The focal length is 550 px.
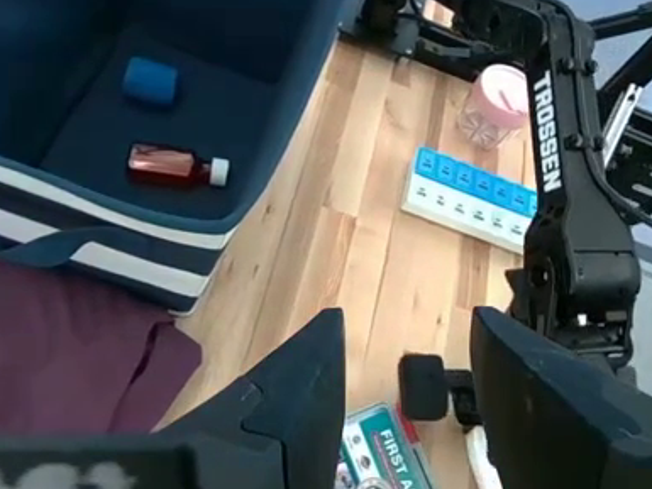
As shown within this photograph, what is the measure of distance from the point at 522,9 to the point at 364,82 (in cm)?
35.0

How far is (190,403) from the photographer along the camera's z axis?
1.723ft

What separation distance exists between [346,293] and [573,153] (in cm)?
30.1

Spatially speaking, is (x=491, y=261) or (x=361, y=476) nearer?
(x=361, y=476)

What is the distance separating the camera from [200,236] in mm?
309

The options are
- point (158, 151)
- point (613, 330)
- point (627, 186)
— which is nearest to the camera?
point (613, 330)

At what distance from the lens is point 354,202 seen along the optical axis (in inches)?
26.54

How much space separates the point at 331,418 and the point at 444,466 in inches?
20.87

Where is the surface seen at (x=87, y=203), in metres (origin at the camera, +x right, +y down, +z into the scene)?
(-0.129, -0.022, 0.306)

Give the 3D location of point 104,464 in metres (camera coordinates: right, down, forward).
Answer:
(-0.014, 0.014, 0.036)

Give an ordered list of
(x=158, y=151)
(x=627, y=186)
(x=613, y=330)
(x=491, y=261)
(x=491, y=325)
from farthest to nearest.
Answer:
(x=627, y=186) → (x=491, y=261) → (x=158, y=151) → (x=613, y=330) → (x=491, y=325)

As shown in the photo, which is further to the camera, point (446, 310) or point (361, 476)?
point (446, 310)

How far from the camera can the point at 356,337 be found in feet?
1.952

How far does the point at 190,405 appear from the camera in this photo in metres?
0.525

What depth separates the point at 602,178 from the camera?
0.387 m

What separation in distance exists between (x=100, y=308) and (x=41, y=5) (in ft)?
0.965

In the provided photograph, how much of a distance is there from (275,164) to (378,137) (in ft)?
1.329

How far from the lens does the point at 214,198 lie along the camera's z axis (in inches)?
24.53

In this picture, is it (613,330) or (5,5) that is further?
(5,5)

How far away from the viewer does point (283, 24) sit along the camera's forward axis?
632mm

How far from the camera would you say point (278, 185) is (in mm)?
659

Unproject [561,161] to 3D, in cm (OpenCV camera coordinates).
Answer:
(17.4, -6.1, 39.2)

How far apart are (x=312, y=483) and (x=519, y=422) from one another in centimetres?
3.2
